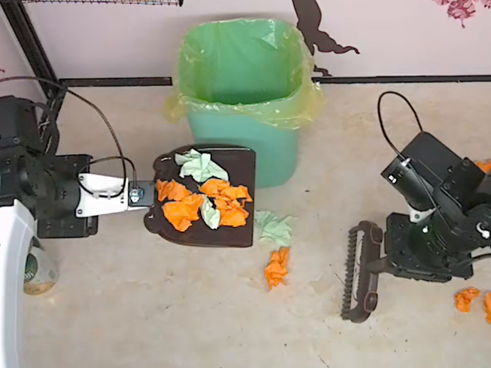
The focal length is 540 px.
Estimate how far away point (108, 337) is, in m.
0.888
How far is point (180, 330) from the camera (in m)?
0.895
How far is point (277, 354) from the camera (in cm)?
85.9
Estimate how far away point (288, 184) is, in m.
1.070
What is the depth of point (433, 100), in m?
1.193
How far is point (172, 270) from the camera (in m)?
0.951
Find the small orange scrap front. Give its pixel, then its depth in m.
(463, 300), 0.898 m
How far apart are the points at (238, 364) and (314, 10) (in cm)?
70.2
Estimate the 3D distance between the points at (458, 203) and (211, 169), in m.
0.382
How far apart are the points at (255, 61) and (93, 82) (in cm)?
45.2
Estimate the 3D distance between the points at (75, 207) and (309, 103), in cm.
40.2
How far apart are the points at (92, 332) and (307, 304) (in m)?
0.355
